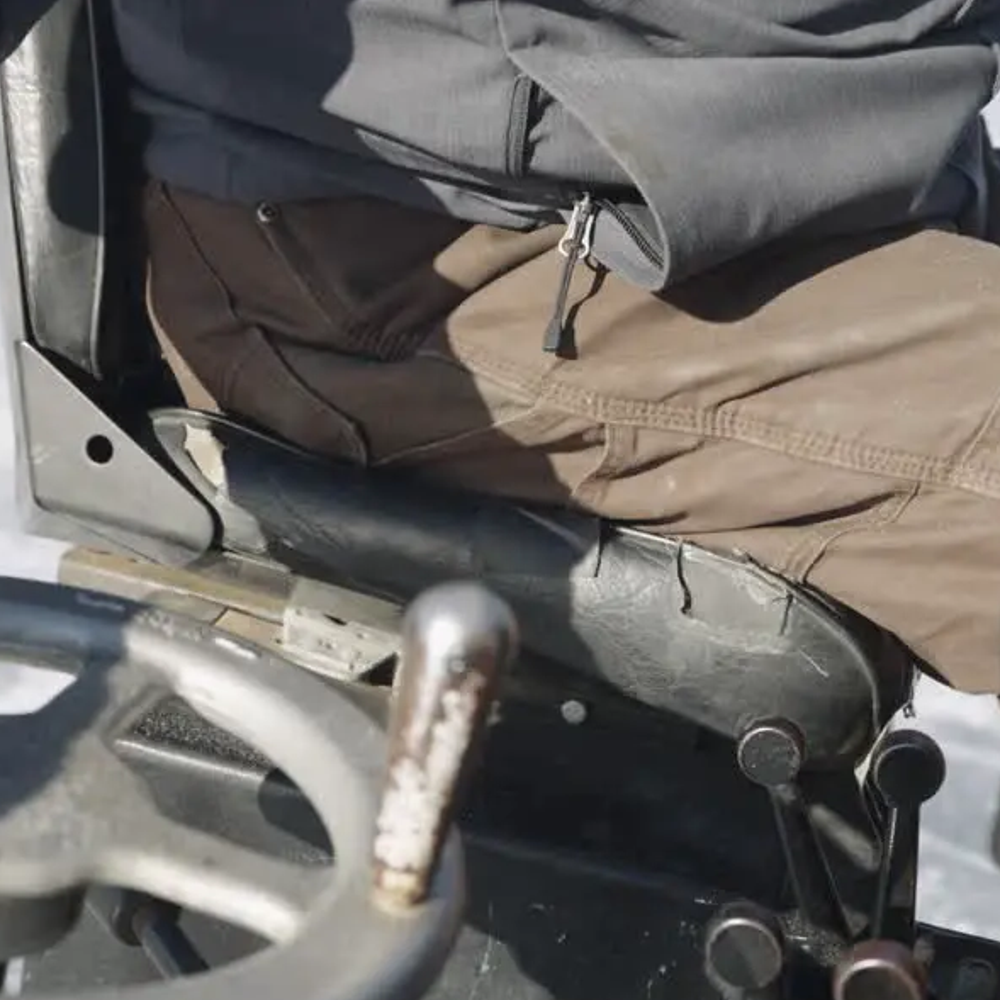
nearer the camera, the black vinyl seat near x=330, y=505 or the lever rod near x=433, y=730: The lever rod.
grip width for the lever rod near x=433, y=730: 2.8cm.
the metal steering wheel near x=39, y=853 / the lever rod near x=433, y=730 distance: 15.6cm.
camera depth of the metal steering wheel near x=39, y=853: 97.4cm.
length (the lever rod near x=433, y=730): 10.1cm.
